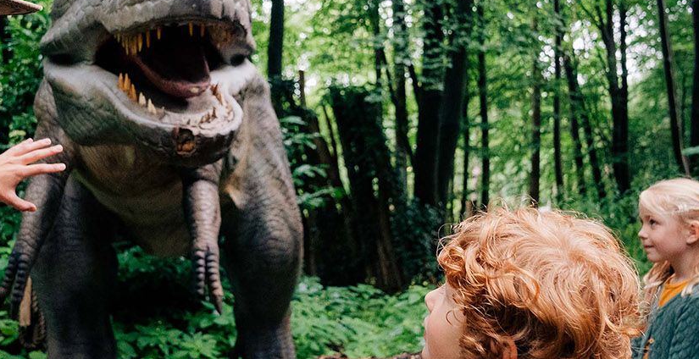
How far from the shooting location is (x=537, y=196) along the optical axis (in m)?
19.8

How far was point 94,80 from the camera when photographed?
3.64 meters

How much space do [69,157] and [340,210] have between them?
6118 millimetres

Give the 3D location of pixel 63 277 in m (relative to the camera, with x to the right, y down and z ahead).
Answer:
(-1.56, 0.53, 4.45)

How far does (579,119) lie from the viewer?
61.7 ft

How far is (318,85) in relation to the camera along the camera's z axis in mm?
17862

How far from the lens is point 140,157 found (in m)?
3.87

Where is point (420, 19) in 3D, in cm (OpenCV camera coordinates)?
(95, -217, 1164)

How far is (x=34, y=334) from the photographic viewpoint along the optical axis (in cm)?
559

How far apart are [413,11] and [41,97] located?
7504 mm

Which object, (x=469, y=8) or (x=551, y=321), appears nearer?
(x=551, y=321)

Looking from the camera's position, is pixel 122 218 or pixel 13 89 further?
pixel 13 89

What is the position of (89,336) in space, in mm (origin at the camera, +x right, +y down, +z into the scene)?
(-1451, 877, 4563)

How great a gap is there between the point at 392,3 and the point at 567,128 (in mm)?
12705

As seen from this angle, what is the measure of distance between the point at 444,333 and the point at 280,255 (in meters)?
3.10

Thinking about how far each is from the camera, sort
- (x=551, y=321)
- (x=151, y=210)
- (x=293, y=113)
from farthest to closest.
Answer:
1. (x=293, y=113)
2. (x=151, y=210)
3. (x=551, y=321)

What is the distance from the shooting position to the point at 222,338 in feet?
19.8

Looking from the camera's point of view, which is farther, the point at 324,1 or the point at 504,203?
the point at 324,1

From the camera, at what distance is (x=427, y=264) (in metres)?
10.4

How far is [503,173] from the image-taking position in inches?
860

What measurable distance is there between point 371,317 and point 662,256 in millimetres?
4757

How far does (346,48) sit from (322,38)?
15.7ft

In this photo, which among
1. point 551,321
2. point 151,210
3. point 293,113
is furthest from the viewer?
point 293,113
